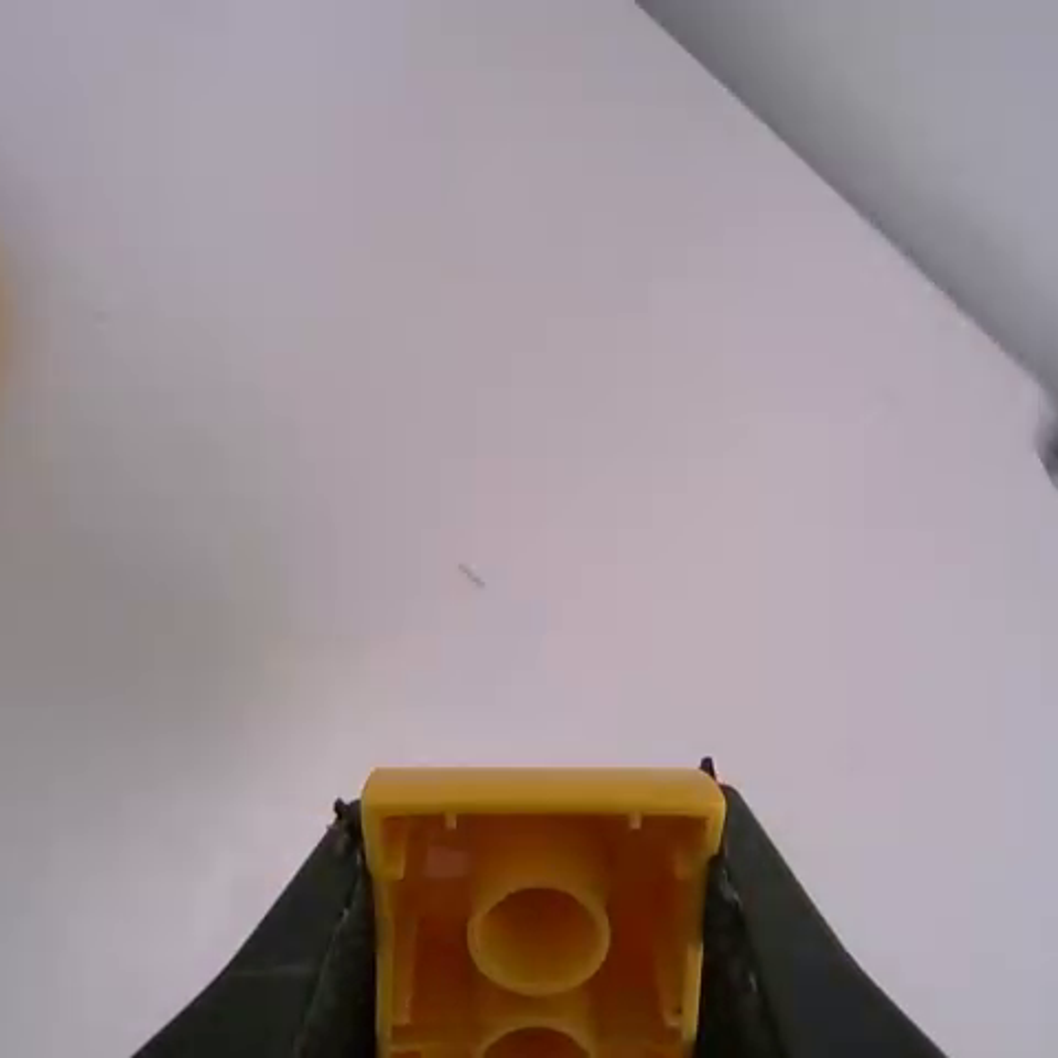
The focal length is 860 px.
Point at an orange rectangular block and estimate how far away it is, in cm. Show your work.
Pixel: (536, 891)
Opposite edges: (375, 913), (702, 913)
Apparent span = 702 − 375 = 327 px
Physical span ≈ 2.9 cm
Distance = focal length × physical span / apparent span = 860 × 2.9 / 327 = 7.6 cm
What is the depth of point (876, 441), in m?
0.298
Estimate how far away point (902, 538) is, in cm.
30.2
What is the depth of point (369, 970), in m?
0.075
